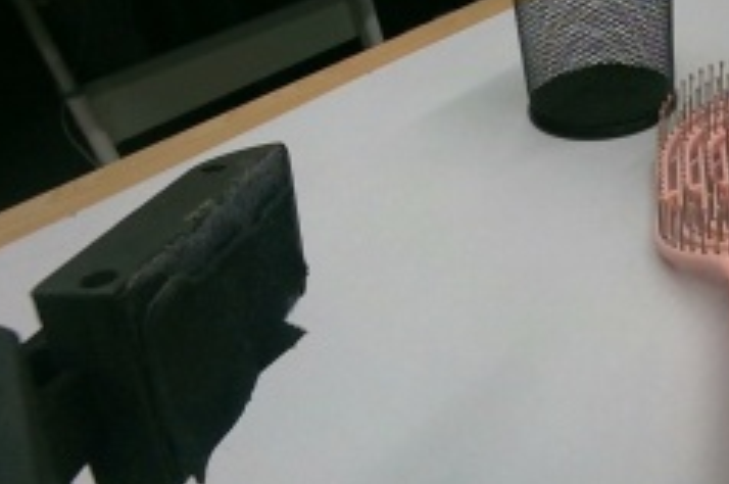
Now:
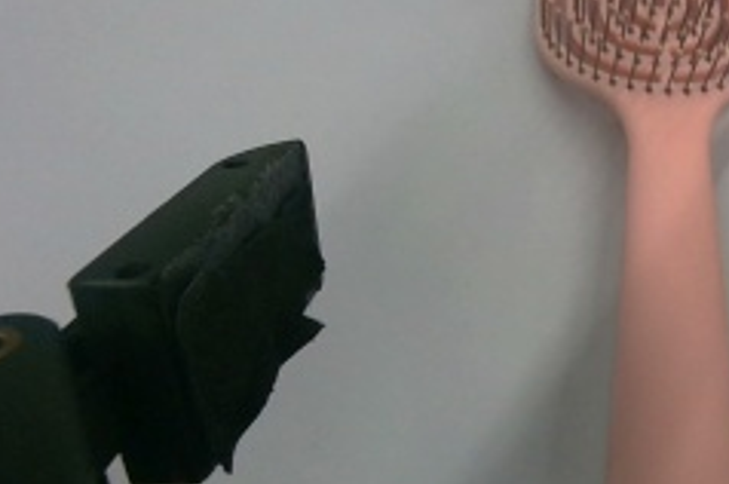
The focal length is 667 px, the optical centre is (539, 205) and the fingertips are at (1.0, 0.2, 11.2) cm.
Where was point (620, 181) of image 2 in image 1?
out of view
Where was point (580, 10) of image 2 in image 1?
[689, 220]
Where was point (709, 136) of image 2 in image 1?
out of view
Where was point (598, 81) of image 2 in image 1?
[706, 254]
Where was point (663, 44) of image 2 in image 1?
out of view
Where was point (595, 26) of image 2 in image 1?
[701, 227]
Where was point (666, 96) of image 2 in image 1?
out of view
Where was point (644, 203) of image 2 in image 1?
out of view
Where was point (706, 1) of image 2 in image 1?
out of view
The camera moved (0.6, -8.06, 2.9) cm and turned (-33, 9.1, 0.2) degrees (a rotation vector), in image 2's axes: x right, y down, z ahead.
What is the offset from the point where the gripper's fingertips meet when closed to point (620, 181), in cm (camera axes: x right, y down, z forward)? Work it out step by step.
Match in image 1: out of view, so can't triangulate
Depth by eye ~ 18.9 cm
Right of the camera = (x - centre x) * depth / focal length = (620 - 539) * 18.9 / 667 = 2.3 cm
Down from the camera = (y - centre y) * depth / focal length = (181 - 205) * 18.9 / 667 = -0.7 cm
From the fingertips = (right, down, depth) - fingertips = (2.3, -0.7, 18.9) - (1.0, 0.2, 11.2) = (1.3, -0.9, 7.7) cm
Between the fingers? no
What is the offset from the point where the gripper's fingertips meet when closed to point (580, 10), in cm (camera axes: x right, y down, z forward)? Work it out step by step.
Match in image 1: (689, 220)
Lens distortion: small
With the camera's turn undone = (689, 220) rotated by (33, -9.1, -0.2) degrees = (593, -203)
Disparity in y = -203 - 10 = -213 px
Pixels from centre = -203 - 205 = -408 px
Depth = (focal length * move down - pixels from centre * move ahead) / disparity = (667 * (-8.06) - (-408) * 2.9) / (-213) = (-5376.02 - (-1183.2)) / (-213) = -4192.82 / (-213) = 19.7 cm
Right of the camera = (x - centre x) * depth / focal length = (580 - 539) * 19.7 / 667 = 1.2 cm
Down from the camera = (y - centre y) * depth / focal length = (10 - 205) * 19.7 / 667 = -5.8 cm
From the fingertips = (right, down, depth) - fingertips = (1.2, -5.8, 19.7) - (1.0, 0.2, 11.2) = (0.2, -6.0, 8.5) cm
Between the fingers? no
